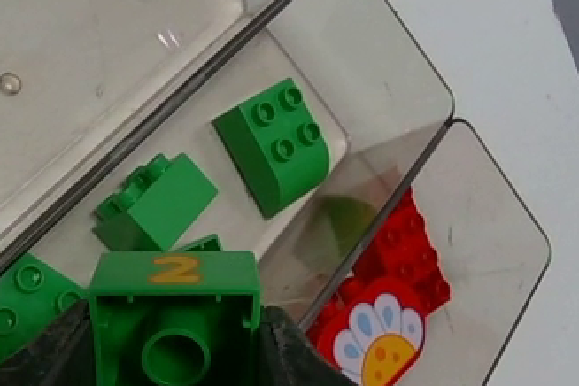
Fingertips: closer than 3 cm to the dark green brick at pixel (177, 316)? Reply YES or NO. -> YES
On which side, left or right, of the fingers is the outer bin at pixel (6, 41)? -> Looks like left.
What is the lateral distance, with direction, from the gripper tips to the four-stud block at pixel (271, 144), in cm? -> Roughly 3.1 cm to the right.
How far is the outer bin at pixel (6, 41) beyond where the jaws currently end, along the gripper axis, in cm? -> Looks like 13.0 cm.
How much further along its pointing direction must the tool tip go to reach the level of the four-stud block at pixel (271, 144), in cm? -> 12.2 cm or so.
